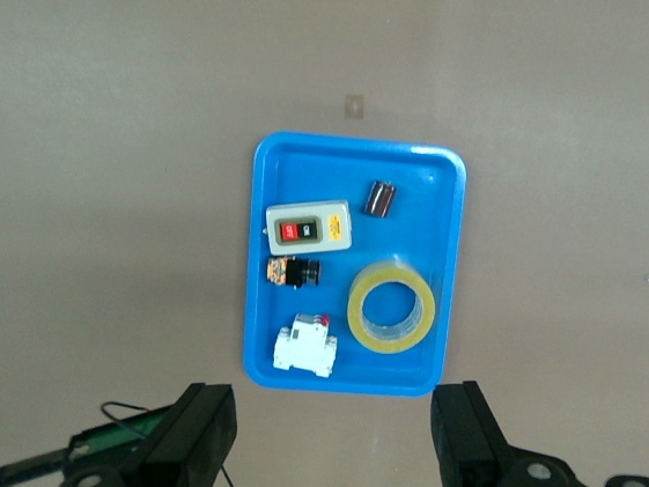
width (the tape located at (390,339)) (cm)	11
width across the blue tray located at (297,168) (cm)	26
